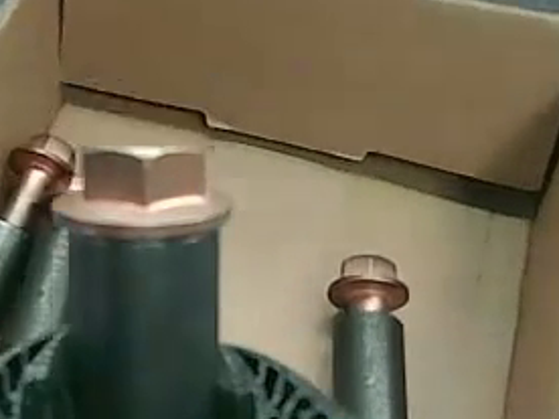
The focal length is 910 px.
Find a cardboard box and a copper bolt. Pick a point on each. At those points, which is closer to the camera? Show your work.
Cardboard box: pixel (410, 126), depth ~ 25.9 cm
Copper bolt: pixel (369, 284), depth ~ 23.0 cm
Compare the depths: 23.0 < 25.9
Closer: copper bolt
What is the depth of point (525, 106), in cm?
24.5
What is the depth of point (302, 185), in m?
0.27
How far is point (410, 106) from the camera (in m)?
0.26
